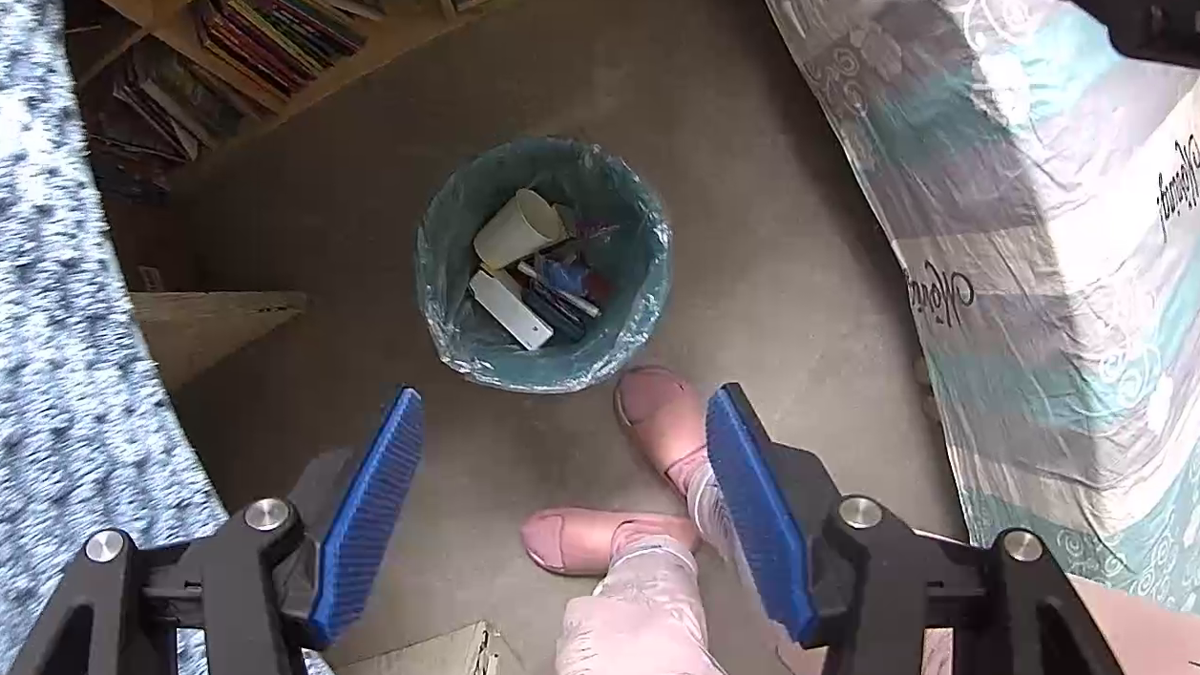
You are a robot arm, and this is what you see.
Point to a paper cup, then give the depth in cm. Answer: x=515, y=228, 69.5 cm
Find the true width of the lined trash bin. (in cm) Answer: 24.5 cm
